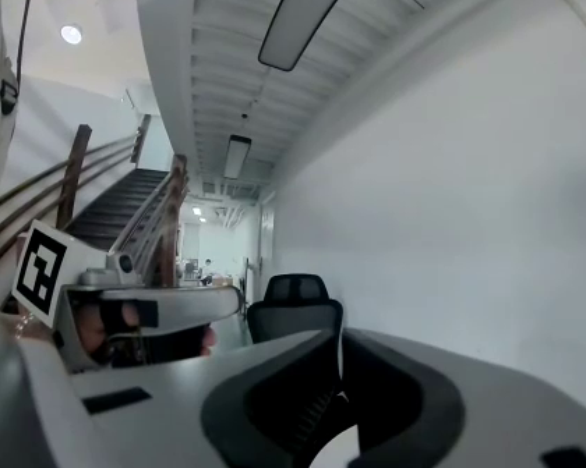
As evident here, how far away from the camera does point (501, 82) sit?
0.360m

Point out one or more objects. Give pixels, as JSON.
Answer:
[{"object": "lit corridor", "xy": [209, 243]}, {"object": "staircase", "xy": [136, 204]}]

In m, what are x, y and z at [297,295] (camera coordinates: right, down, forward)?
(0.020, 0.351, 1.184)

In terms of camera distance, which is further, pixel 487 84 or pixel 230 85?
pixel 230 85

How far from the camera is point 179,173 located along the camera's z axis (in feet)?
8.021

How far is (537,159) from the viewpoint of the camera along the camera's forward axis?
0.965 feet

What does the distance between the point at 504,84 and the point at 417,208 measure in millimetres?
548

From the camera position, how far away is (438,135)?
61.9 cm

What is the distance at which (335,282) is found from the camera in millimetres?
1290

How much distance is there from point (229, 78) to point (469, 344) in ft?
6.966

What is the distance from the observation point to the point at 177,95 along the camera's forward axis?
1.370 metres

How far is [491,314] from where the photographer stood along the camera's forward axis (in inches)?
16.10

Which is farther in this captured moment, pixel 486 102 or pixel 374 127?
pixel 374 127

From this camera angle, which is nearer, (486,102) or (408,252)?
(486,102)

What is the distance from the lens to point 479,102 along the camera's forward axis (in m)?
0.449

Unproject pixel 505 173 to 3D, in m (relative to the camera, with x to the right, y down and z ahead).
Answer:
(0.591, -0.177, 0.388)

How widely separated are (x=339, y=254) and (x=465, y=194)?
0.827 metres

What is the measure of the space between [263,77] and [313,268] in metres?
1.526
